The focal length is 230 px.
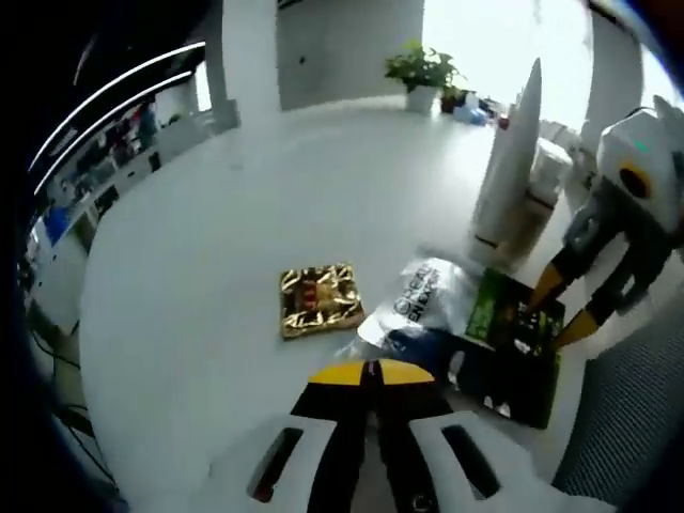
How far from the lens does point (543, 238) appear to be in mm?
220

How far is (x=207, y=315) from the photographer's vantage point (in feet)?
0.518

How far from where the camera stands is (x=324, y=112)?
0.761 m

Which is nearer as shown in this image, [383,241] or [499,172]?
[499,172]

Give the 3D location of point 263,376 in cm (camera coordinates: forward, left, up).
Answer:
(12.8, 6.7, -7.6)

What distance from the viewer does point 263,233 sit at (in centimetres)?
22.9

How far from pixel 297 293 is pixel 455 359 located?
0.127 meters

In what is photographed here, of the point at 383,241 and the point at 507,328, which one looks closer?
the point at 507,328

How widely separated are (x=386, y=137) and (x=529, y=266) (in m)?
0.417

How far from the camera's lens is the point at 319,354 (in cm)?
14.1

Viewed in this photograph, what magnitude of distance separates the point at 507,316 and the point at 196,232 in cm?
35.7

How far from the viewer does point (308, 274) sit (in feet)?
0.613

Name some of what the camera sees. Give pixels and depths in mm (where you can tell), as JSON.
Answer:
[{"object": "tall white tube", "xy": [513, 171], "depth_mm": 118}, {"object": "small clear sachet", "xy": [355, 350]}, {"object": "potted plant", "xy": [423, 70]}, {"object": "gold sachet", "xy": [317, 298], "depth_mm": 170}, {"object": "pouch", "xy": [486, 338], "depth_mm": 140}]

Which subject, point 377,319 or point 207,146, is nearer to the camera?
point 377,319

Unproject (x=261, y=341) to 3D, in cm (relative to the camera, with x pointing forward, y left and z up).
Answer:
(14.6, 7.4, -5.7)

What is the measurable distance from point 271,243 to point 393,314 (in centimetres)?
14.2

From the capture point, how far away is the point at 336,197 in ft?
0.895

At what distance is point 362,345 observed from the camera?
0.145 metres
